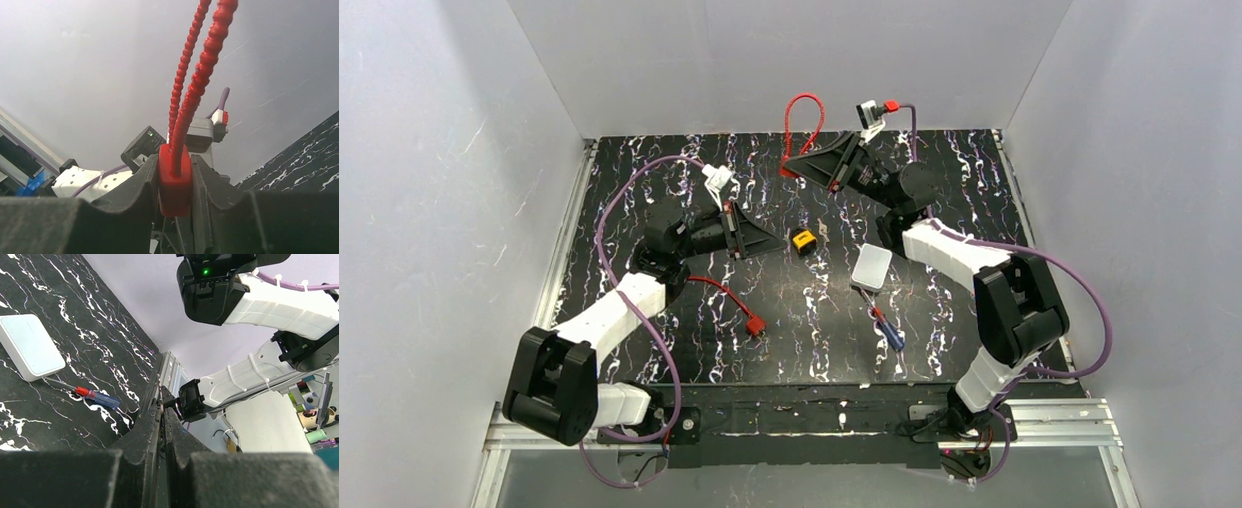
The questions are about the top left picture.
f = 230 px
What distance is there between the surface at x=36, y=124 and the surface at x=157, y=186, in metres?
0.830 m
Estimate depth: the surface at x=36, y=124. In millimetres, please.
814 mm
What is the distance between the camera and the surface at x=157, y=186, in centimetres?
12.3 cm
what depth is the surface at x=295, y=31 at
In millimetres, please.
625 mm
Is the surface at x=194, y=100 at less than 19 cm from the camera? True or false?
true
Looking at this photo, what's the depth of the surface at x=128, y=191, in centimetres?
8.4 cm
